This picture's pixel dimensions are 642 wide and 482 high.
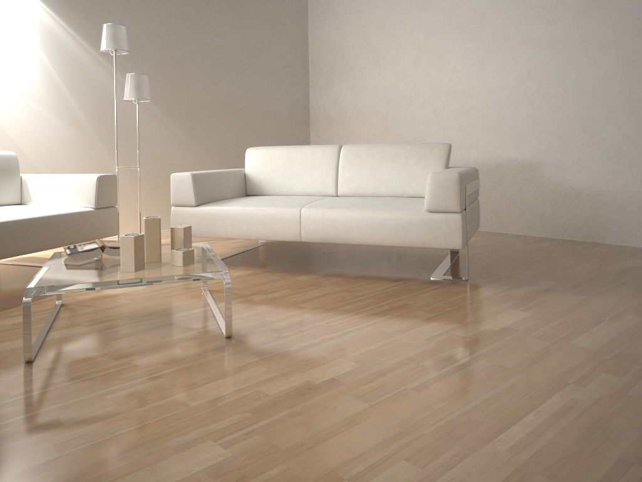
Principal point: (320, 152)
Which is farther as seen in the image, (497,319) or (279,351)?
(497,319)

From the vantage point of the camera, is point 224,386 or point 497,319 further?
point 497,319

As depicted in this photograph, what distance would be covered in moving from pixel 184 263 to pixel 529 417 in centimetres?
134

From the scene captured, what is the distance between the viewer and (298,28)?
6.07 metres

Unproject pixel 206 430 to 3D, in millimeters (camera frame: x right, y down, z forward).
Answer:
(-287, 696, 1378)

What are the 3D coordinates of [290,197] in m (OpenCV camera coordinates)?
(-0.20, 0.29, 3.56)

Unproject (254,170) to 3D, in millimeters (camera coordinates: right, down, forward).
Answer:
(-474, 123, 3893)

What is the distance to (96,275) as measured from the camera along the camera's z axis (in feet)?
6.68

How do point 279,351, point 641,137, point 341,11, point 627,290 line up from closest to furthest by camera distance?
point 279,351, point 627,290, point 641,137, point 341,11

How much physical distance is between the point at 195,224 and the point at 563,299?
2053 millimetres

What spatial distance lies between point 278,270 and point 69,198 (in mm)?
1362

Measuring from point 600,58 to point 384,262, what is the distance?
2.17 metres

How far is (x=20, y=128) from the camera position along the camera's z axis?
414cm

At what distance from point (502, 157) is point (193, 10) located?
3091mm

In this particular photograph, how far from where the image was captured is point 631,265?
10.5ft

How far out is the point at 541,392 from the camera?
5.11 ft

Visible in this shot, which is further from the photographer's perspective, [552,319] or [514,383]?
[552,319]

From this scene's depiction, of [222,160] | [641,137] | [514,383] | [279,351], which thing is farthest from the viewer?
[222,160]

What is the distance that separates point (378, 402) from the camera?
4.97ft

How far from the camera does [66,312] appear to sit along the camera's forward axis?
2.45m

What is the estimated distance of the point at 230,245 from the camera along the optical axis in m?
4.16

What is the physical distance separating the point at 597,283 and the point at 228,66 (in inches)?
151

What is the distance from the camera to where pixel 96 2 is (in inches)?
179
